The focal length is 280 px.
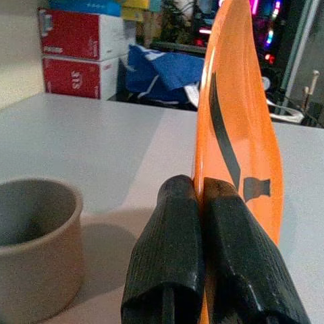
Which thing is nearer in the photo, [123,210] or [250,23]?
[250,23]

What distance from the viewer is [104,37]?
0.704 meters

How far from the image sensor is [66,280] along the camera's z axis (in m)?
0.207

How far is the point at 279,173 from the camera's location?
259mm

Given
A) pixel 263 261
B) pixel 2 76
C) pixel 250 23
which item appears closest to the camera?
pixel 263 261

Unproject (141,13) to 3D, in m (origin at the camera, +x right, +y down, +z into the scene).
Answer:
(-0.061, -0.445, 0.823)

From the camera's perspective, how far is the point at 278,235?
0.260 m

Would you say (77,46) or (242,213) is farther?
(77,46)

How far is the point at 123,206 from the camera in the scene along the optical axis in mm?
335

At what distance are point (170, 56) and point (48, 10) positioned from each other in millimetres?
324

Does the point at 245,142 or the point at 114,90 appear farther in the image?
the point at 114,90

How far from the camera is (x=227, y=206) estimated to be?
72mm

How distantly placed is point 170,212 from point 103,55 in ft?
2.350

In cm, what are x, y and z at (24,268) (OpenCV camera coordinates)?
(-8.5, 6.6, 17.3)

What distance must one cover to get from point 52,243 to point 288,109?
0.803m

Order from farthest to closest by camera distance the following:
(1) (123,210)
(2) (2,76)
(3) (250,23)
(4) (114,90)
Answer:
(4) (114,90) → (2) (2,76) → (1) (123,210) → (3) (250,23)

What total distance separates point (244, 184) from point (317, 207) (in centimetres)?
23.8

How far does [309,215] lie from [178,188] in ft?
1.079

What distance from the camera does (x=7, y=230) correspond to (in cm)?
22.5

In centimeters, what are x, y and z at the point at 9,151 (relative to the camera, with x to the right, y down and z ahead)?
(-23.8, -1.6, 43.7)

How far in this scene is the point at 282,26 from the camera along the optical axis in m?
1.057

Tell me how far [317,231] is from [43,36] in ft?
2.370

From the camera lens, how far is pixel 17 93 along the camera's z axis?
2.109 ft
